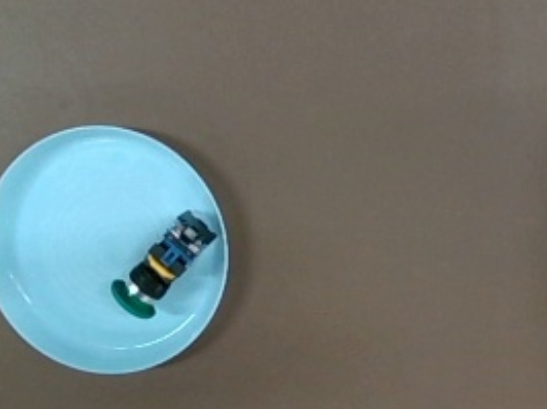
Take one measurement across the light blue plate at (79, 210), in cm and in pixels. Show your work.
Real size ~ 18.3 cm
Edges: (104, 126), (104, 373)
Apparent size = 373 - 126 = 247 px
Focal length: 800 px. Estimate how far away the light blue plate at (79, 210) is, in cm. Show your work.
Distance = focal length * real size / apparent size = 800 * 18.3 / 247 = 59.3 cm
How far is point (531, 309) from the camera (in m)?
0.582
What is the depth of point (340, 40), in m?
0.565
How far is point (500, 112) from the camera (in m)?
0.564
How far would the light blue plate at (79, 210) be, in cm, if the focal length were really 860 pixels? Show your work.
Distance = focal length * real size / apparent size = 860 * 18.3 / 247 = 63.7 cm
